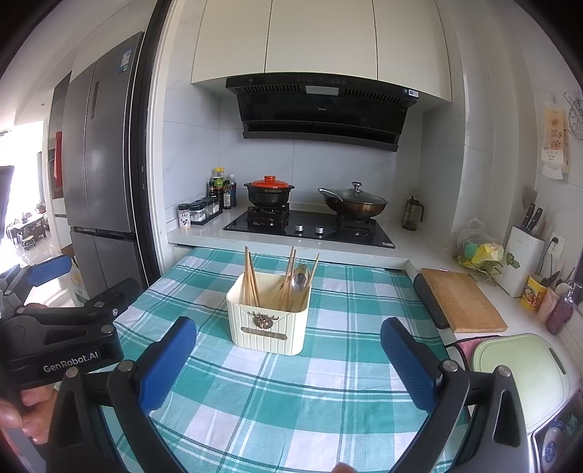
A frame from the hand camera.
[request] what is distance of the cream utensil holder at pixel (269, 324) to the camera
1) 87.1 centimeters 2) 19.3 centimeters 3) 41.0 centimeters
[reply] 3
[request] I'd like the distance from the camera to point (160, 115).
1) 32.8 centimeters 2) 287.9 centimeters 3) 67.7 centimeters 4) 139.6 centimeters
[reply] 3
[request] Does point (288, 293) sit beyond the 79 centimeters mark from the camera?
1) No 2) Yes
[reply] 1
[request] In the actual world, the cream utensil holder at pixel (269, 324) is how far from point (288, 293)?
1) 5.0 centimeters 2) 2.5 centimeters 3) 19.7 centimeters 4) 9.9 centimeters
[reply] 4
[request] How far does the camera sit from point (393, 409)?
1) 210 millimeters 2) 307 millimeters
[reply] 2
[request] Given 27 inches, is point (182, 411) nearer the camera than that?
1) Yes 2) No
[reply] 1
